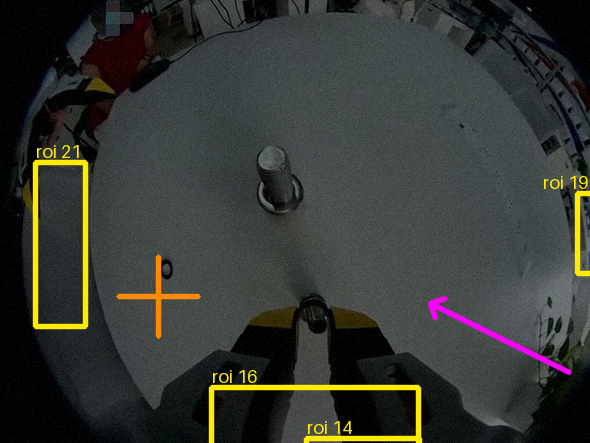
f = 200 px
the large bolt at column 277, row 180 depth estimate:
0.111 m.
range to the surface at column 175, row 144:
0.184 m.
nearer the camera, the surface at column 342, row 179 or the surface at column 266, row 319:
The surface at column 266, row 319.
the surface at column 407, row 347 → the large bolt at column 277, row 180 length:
0.180 m.
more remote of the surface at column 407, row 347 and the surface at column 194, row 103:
The surface at column 194, row 103.
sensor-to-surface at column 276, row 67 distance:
0.212 m.
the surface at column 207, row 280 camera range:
0.152 m.
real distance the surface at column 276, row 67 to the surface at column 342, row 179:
0.202 m.
